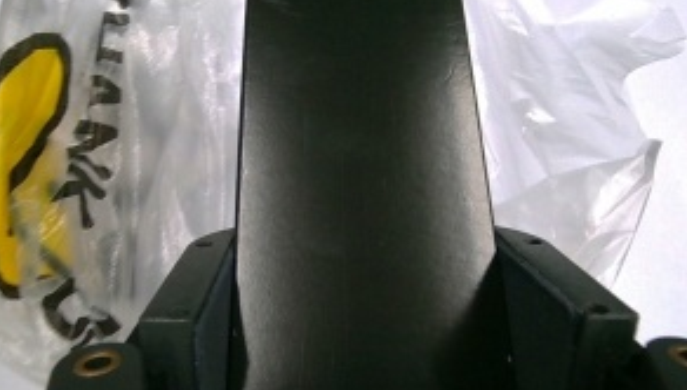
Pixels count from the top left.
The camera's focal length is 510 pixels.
1. Judging from the image, how far is pixel <622, 128> from pixel <554, 1>? Report lengths in mm. Digits only.
85
2. Give the pixel coordinates of a dark box. It may not be in the frame, in which case answer can't see it.
<358, 205>
3. Tell me if pixel <495, 17> is beyond 100 millimetres from the camera. Return a boolean.
True
